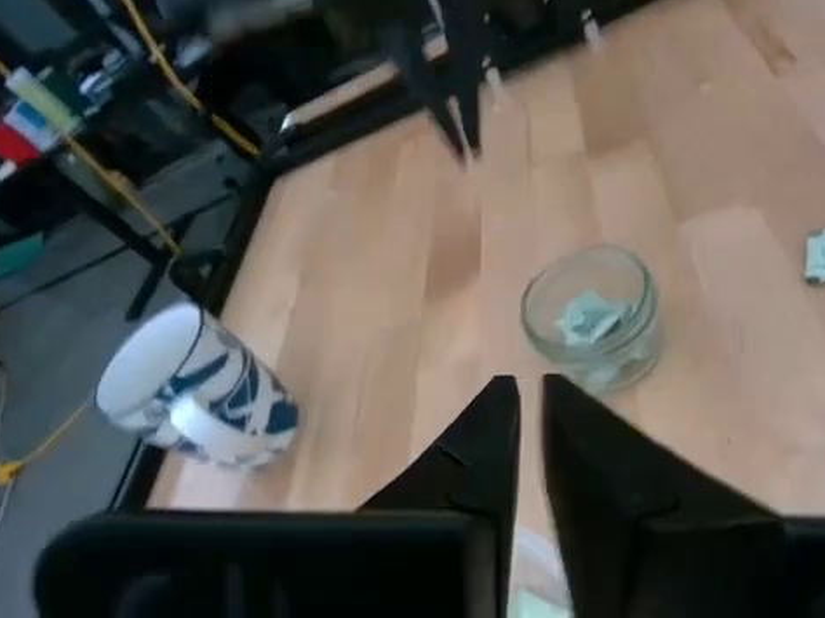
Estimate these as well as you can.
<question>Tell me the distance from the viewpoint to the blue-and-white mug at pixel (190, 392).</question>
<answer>32.7 centimetres</answer>
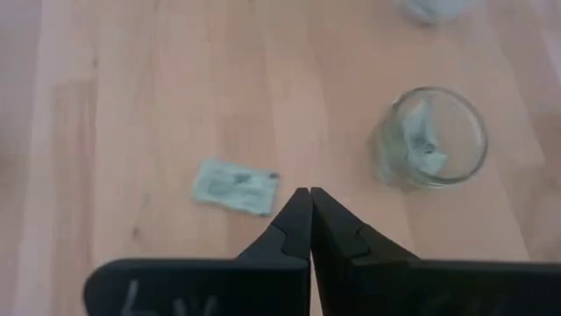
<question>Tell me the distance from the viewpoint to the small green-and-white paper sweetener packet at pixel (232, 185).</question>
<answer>22.1 centimetres</answer>
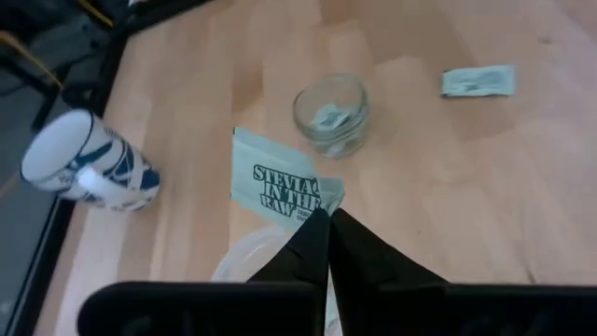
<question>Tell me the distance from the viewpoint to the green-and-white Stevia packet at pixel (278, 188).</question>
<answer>11.1 centimetres</answer>
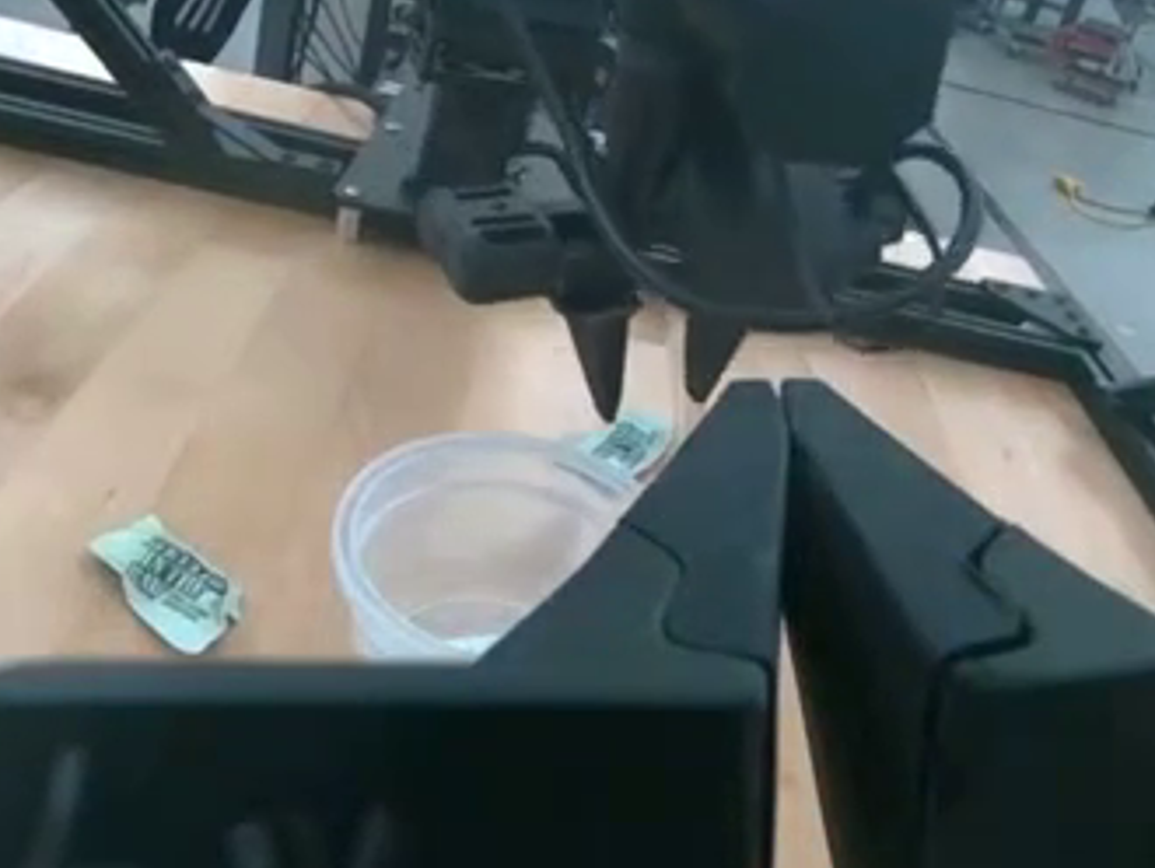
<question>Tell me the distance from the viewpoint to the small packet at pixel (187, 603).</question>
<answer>34.5 centimetres</answer>
